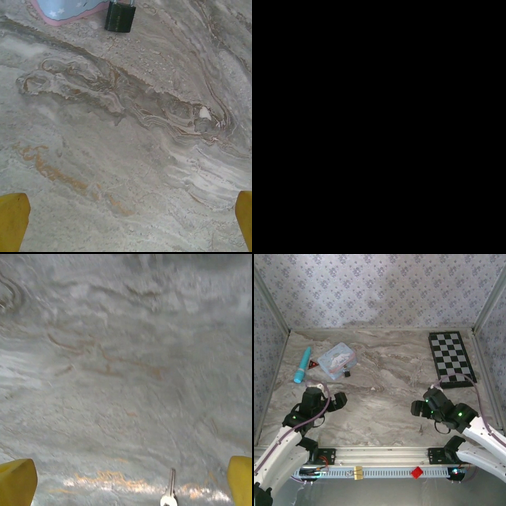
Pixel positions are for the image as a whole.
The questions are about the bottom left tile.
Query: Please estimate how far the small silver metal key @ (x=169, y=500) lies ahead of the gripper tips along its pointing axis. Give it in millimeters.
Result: 66 millimeters
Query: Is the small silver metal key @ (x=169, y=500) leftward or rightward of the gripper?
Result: right
